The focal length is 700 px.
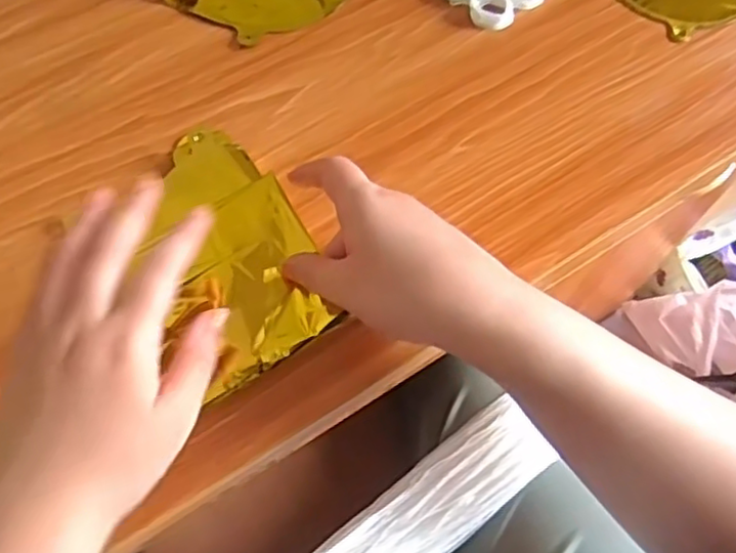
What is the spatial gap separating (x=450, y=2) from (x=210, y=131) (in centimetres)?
20.4

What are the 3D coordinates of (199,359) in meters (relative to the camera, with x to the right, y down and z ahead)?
(-0.081, 0.040, 0.336)

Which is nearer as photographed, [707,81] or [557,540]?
[707,81]

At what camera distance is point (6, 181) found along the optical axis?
0.439 m

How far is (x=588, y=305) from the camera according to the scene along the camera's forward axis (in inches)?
38.85

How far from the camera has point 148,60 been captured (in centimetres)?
47.8

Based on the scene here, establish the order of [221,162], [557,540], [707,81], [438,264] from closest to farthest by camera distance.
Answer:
1. [438,264]
2. [221,162]
3. [707,81]
4. [557,540]

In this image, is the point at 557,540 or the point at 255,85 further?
the point at 557,540

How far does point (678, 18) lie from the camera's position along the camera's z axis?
1.691 ft

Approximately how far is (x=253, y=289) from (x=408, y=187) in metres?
0.121

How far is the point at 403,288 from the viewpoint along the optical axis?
0.333 m

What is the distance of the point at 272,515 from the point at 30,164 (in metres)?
0.368

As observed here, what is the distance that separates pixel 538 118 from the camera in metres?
0.471

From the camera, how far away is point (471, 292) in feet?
1.071

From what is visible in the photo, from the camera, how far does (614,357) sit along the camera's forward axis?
33.3 cm

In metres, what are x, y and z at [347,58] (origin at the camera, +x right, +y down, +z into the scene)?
(-0.014, -0.153, 0.488)

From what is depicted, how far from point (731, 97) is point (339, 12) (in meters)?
0.279

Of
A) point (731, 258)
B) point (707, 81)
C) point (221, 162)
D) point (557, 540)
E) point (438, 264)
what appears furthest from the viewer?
point (731, 258)

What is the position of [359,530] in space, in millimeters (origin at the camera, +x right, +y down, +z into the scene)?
(-7, 201, 564)

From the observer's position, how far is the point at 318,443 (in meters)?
0.647

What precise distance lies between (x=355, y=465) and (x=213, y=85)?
0.358 m

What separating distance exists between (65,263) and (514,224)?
25.7cm

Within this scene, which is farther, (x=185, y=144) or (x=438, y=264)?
(x=185, y=144)
